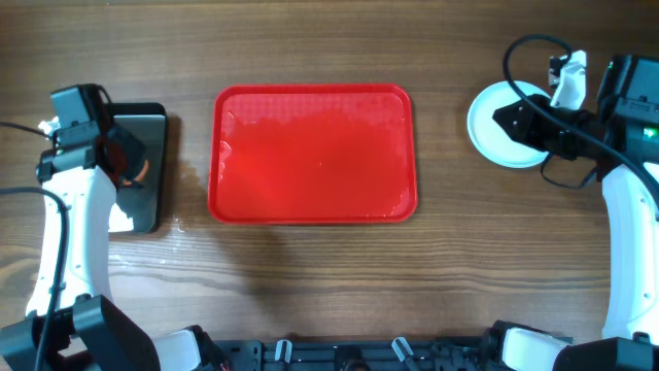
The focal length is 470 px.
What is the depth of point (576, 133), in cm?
58.5
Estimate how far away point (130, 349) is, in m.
0.427
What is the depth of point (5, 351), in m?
0.394
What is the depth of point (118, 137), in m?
0.721
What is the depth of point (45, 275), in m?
0.438
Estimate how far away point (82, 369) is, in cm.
43.2
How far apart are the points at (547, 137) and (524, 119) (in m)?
0.044
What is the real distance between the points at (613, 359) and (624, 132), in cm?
22.8
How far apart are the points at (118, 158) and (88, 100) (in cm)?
9.2
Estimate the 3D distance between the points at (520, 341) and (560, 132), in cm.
28.6
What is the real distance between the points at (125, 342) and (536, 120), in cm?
55.0
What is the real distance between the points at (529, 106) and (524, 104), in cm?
3.9
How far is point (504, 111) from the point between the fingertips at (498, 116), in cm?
2.3
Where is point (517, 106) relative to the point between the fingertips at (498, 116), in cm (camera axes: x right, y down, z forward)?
0.8, -0.7, -5.1
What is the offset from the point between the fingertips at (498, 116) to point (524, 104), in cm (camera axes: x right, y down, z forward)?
1.2, -0.8, -6.7
